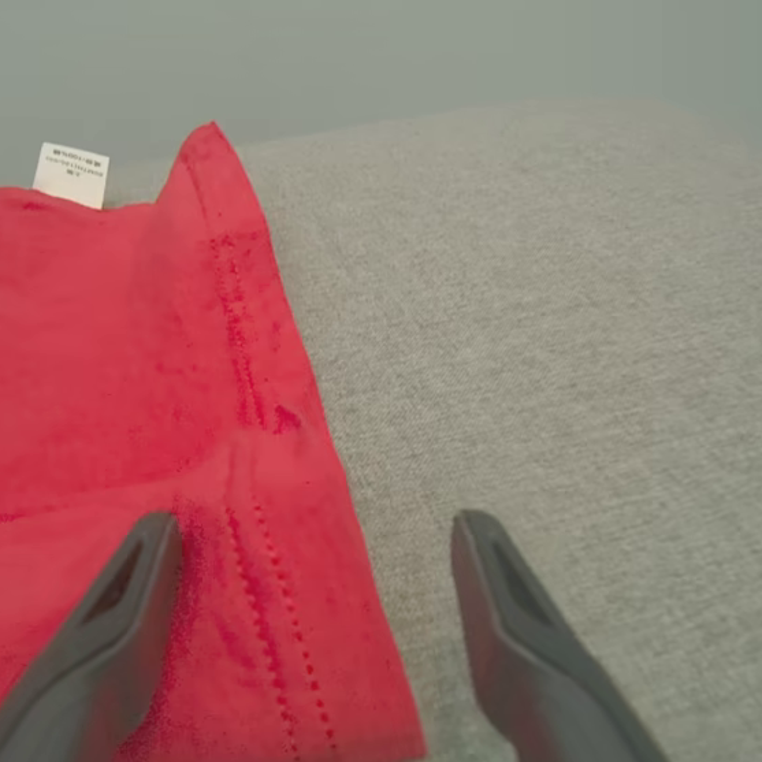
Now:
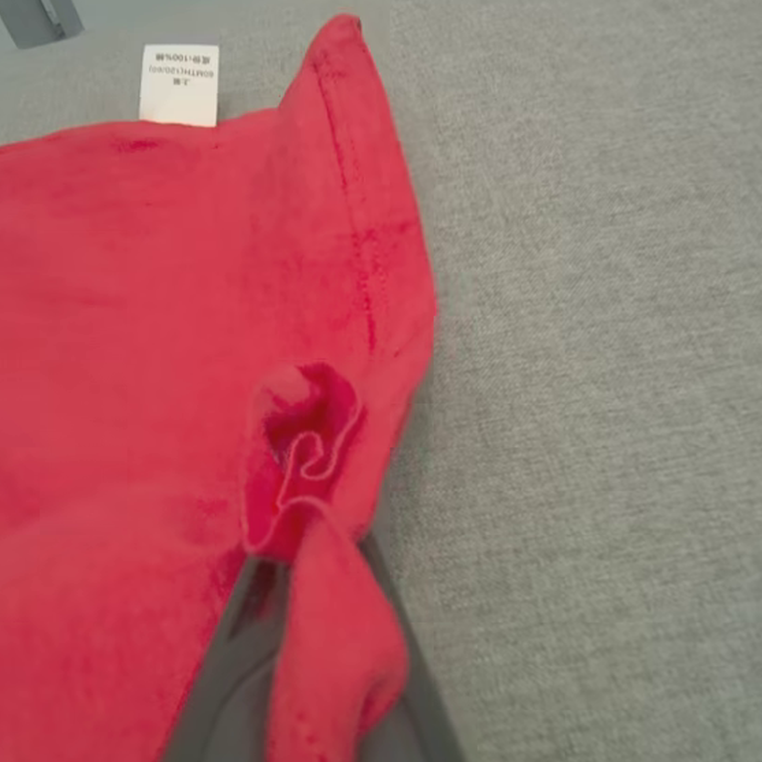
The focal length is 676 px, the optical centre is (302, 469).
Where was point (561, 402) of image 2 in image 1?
[508, 481]
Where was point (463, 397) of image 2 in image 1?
[407, 481]
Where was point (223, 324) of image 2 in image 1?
[140, 420]
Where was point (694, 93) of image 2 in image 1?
[565, 229]
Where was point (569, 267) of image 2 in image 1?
[489, 362]
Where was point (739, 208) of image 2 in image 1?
[629, 312]
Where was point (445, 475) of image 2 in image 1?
[402, 560]
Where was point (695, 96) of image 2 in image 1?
[567, 231]
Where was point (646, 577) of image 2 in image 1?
[638, 650]
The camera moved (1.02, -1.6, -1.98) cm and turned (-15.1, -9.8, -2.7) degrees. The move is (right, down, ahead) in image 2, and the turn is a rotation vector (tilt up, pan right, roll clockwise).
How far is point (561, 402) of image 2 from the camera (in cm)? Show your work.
In image 1: (508, 481)
Lens distortion: small
Corrected for the turn = (508, 481) rotated by (15.1, 9.8, 2.7) degrees = (655, 307)
Shift in y = 307 - 402 = -95 px
Pixels from centre = 307 - 469 = -162 px
Depth = (focal length * move down - pixels from centre * move ahead) / shift = (676 * (-1.6) - (-162) * (-1.98)) / (-95) = (-1081.6 - 320.76) / (-95) = -1402.36 / (-95) = 14.8 cm
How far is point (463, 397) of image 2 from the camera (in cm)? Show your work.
In image 1: (407, 481)
Lens distortion: small
Corrected for the turn = (407, 481) rotated by (15.1, 9.8, 2.7) degrees = (539, 304)
Shift in y = 304 - 397 = -93 px
Pixels from centre = 304 - 469 = -165 px
Depth = (focal length * move down - pixels from centre * move ahead) / shift = (676 * (-1.6) - (-165) * (-1.98)) / (-93) = (-1081.6 - 326.7) / (-93) = -1408.3 / (-93) = 15.1 cm
